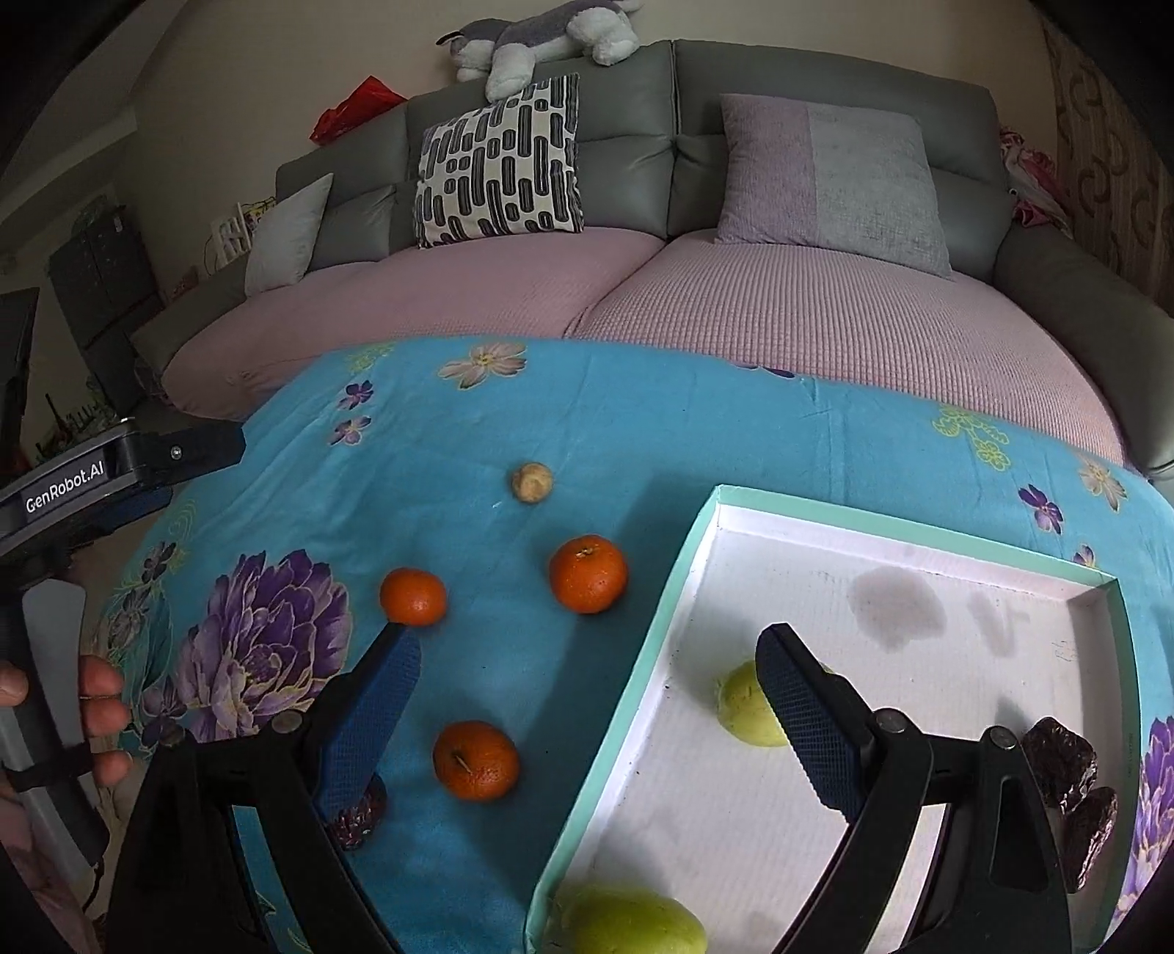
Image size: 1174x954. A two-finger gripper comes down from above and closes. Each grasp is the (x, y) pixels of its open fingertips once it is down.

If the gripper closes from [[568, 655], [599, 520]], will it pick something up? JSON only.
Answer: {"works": true}

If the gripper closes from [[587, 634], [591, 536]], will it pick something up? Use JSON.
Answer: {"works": true}

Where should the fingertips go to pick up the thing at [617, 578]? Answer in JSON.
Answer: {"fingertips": [[531, 596], [649, 567]]}

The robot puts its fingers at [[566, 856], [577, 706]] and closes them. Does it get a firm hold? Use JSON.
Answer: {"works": false, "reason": "misses"}

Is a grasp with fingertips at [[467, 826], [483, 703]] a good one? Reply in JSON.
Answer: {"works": true}

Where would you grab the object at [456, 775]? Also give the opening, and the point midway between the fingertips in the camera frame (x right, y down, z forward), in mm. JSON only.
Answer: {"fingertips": [[451, 820], [509, 709]], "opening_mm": 58, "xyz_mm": [-44, 110, 165]}

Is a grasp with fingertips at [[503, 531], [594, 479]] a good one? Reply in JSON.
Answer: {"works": false, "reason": "misses"}

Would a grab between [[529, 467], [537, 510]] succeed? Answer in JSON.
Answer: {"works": true}

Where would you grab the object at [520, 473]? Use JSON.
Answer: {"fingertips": [[489, 512], [576, 463]]}

